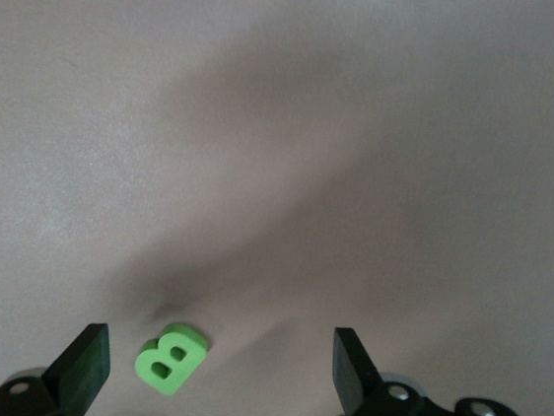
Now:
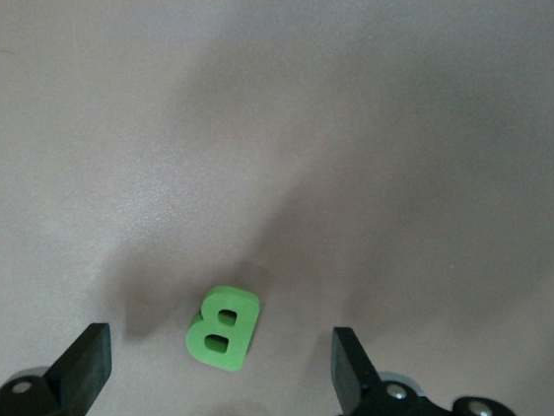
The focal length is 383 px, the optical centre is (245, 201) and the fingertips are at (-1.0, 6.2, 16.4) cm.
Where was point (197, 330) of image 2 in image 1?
[148, 355]
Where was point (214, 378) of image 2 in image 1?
[148, 395]
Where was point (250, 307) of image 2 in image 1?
[199, 351]
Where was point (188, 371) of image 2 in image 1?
[128, 383]
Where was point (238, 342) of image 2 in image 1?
[178, 374]
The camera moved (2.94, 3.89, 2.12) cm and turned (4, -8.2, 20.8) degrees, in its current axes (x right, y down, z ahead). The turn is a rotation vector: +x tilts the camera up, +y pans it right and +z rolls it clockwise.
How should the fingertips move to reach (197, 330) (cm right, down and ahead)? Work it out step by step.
Same point in image 1: (148, 355)
Lens distortion: small
With the camera's turn undone = (148, 355) rotated by (-4, 8.2, -20.8) degrees = (268, 399)
Shift in x = 268 − 197 = 71 px
Pixels from centre = 268 − 245 = 23 px
Depth = (focal length × move right − pixels from centre × move ahead) / shift = (383 × 2.94 − 23 × 2.12) / 71 = (1126.02 − 48.76) / 71 = 1077.26 / 71 = 15.2 cm
Right of the camera = (x − centre x) × depth / focal length = (197 − 245) × 15.2 / 383 = -1.9 cm
Down from the camera = (y − centre y) × depth / focal length = (330 − 201) × 15.2 / 383 = 5.1 cm
Offset = (right, down, depth) − fingertips = (-1.9, 5.1, 15.2) − (-1.0, 6.2, 16.4) = (-0.9, -1.1, -1.2) cm
Between the fingers? maybe
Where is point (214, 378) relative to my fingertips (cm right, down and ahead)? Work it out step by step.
Same point in image 1: (148, 395)
Lens distortion: small
With the camera's turn undone = (148, 395) rotated by (-4, 8.2, -20.8) degrees = (282, 440)
Shift in x = 282 − 214 = 68 px
Pixels from centre = 282 − 245 = 37 px
Depth = (focal length × move right − pixels from centre × move ahead) / shift = (383 × 2.94 − 37 × 2.12) / 68 = (1126.02 − 78.44) / 68 = 1047.58 / 68 = 15.4 cm
Right of the camera = (x − centre x) × depth / focal length = (214 − 245) × 15.4 / 383 = -1.2 cm
Down from the camera = (y − centre y) × depth / focal length = (378 − 201) × 15.4 / 383 = 7.1 cm
Offset = (right, down, depth) − fingertips = (-1.2, 7.1, 15.4) − (-1.0, 6.2, 16.4) = (-0.2, 0.9, -1.0) cm
Between the fingers? yes
